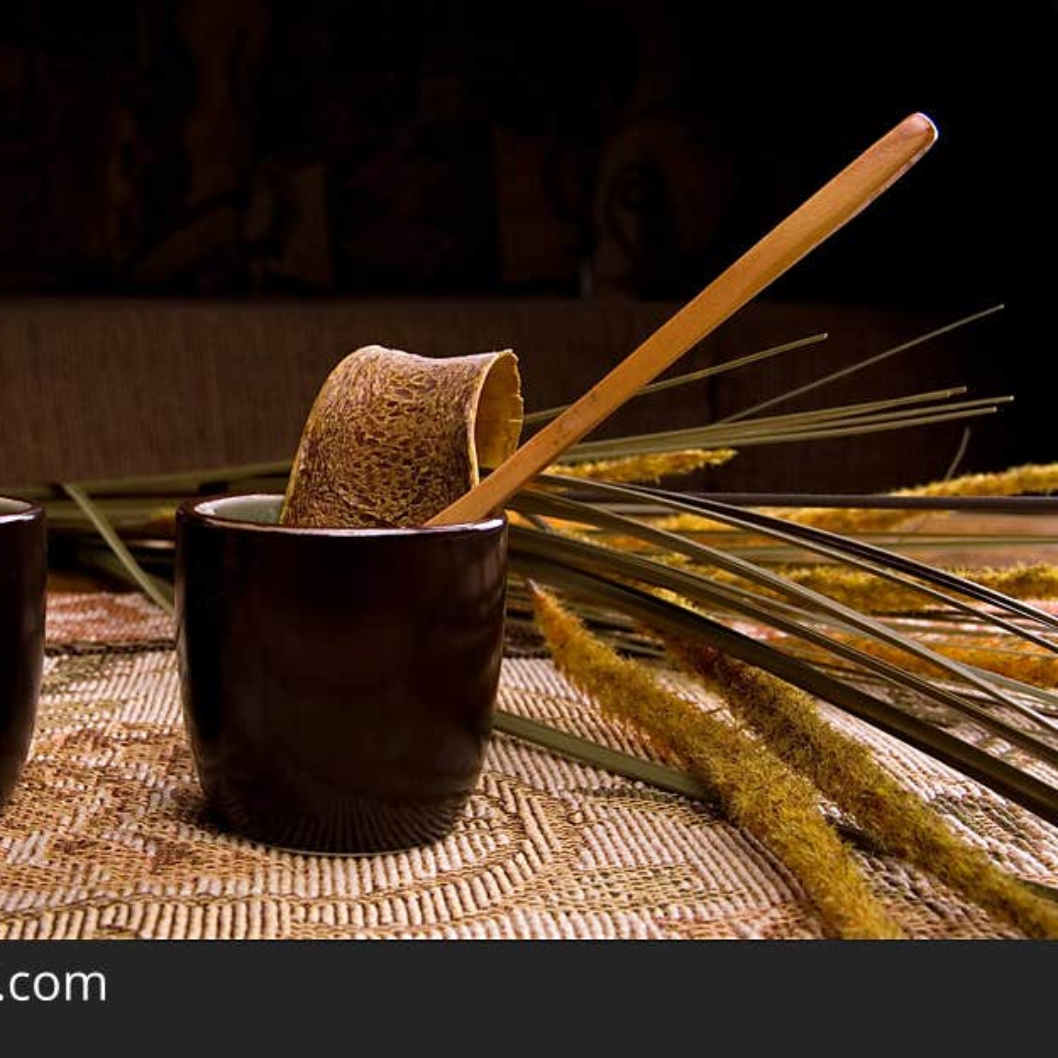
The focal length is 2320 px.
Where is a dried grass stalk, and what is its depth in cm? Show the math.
Location: (727, 774)
Edges: (534, 595), (899, 933)
Span in the image = √((899 − 534)² + (933 − 595)²) = 497 px
Real span ≈ 10.4 cm
Distance = focal length × real span / span in the image = 2320 × 10.4 / 497 = 48.5 cm
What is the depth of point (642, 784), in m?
0.54
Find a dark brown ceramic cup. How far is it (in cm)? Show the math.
Location: (336, 674)
Edges: (251, 495), (417, 843)
Span in the image = √((417 − 251)² + (843 − 495)²) = 386 px
Real span ≈ 8.0 cm
Distance = focal length × real span / span in the image = 2320 × 8.0 / 386 = 48.1 cm
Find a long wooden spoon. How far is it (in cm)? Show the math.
Location: (703, 310)
Edges: (429, 523), (931, 122)
Span in the image = √((931 − 429)² + (523 − 122)²) = 642 px
Real span ≈ 12.7 cm
Distance = focal length × real span / span in the image = 2320 × 12.7 / 642 = 45.9 cm
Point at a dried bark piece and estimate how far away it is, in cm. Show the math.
Location: (402, 437)
Edges: (283, 505), (518, 374)
Span in the image = √((518 − 283)² + (505 − 374)²) = 269 px
Real span ≈ 6.0 cm
Distance = focal length × real span / span in the image = 2320 × 6.0 / 269 = 51.7 cm
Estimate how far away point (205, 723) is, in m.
0.49
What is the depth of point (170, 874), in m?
0.48
